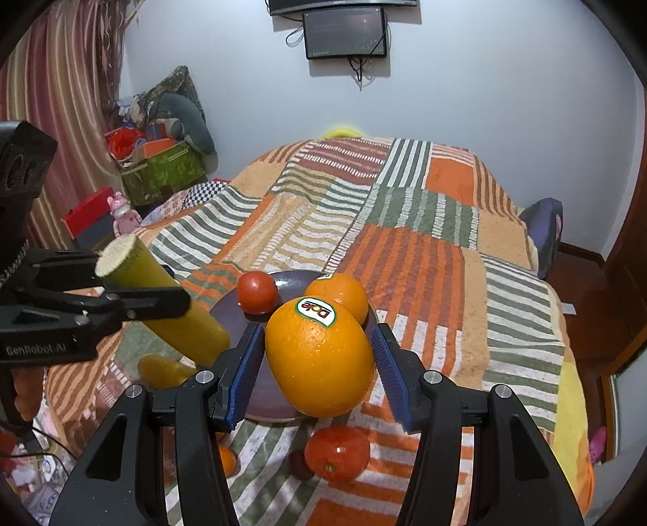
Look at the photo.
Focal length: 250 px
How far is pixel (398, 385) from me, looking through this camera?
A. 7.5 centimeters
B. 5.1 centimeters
A
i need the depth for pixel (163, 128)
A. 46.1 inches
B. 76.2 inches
A
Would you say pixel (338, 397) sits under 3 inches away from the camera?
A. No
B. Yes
A
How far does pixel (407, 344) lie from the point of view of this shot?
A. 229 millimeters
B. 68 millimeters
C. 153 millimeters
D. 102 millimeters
A
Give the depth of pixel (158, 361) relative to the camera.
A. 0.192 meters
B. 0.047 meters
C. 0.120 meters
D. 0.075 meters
A
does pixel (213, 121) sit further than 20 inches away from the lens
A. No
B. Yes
B
